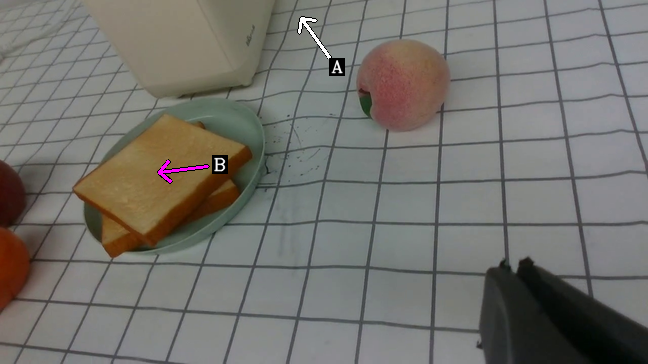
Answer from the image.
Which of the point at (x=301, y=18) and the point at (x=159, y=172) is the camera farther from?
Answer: point at (x=301, y=18)
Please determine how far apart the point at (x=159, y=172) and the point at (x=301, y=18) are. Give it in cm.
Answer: 29.3
